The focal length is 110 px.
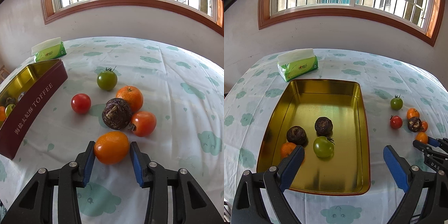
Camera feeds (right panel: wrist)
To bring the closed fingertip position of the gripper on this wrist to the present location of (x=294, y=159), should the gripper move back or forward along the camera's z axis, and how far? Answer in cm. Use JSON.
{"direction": "back", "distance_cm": 4.3}

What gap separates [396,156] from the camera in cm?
8.0

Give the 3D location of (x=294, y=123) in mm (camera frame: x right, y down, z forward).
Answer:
(-95, 26, 226)

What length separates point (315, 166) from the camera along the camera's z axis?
0.564 feet

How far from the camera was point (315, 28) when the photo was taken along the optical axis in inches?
23.64

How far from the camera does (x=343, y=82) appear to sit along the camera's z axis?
0.250 metres

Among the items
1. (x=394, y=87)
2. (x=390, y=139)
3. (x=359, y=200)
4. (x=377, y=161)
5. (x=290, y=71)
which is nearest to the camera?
(x=359, y=200)

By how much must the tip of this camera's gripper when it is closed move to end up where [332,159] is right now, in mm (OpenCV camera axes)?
(-18, 46, 54)

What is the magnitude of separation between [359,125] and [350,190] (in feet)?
0.461

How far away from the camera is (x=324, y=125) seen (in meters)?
0.202

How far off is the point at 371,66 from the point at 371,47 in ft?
1.363

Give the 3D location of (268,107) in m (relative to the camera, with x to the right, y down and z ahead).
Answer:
(-0.190, -0.013, 0.253)

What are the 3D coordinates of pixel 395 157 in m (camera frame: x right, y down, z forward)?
(0.053, 0.041, 0.079)

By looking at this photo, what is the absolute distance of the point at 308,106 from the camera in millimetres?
259

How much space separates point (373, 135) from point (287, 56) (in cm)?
34.6

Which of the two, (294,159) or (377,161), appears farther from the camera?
(377,161)

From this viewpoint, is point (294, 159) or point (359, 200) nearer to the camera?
point (294, 159)

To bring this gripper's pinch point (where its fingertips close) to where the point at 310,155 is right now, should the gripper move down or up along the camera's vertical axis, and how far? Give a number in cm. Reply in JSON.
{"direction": "down", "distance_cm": 4.0}

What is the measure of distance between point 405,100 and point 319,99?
0.898ft

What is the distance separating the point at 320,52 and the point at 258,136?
489 mm

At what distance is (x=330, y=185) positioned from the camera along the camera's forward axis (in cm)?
15.1

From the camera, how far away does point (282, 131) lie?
0.211m

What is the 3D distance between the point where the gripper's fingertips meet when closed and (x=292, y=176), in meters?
0.074

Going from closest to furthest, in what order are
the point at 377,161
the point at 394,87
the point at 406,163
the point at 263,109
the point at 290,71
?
the point at 406,163, the point at 377,161, the point at 263,109, the point at 290,71, the point at 394,87

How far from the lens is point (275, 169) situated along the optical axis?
6.7 cm

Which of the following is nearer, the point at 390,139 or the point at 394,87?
the point at 390,139

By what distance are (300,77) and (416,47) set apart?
0.960 meters
